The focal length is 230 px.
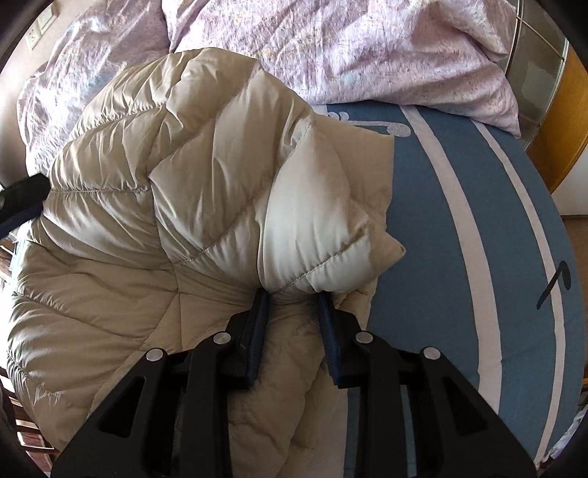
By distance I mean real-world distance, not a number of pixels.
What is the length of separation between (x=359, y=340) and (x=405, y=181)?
171 millimetres

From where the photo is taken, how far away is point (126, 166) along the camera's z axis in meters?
0.07

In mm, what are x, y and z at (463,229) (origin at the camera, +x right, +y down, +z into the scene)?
(153, -9, 162)

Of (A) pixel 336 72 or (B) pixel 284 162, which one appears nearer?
(B) pixel 284 162

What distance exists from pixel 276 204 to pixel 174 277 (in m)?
0.07

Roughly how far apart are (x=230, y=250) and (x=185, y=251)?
22 millimetres

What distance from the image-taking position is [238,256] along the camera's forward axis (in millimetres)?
91

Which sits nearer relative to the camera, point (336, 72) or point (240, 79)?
point (240, 79)

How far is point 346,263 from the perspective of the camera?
79 millimetres

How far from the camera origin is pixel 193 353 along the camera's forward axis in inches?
2.44

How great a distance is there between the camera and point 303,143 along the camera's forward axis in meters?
0.07

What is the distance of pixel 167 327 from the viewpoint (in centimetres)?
10.3

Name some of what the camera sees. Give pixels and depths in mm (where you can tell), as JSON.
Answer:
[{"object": "cream quilted jacket", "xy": [221, 177], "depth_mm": 78}, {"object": "pillows", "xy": [331, 44]}, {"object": "blue bed sheet", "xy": [459, 228], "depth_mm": 162}]

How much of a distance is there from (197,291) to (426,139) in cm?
27.5

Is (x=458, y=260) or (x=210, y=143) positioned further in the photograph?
(x=458, y=260)

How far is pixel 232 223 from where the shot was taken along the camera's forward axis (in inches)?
3.40

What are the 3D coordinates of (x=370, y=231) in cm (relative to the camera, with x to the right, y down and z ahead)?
(2.6, -0.3, 7.3)

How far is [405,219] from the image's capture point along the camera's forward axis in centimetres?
17.3
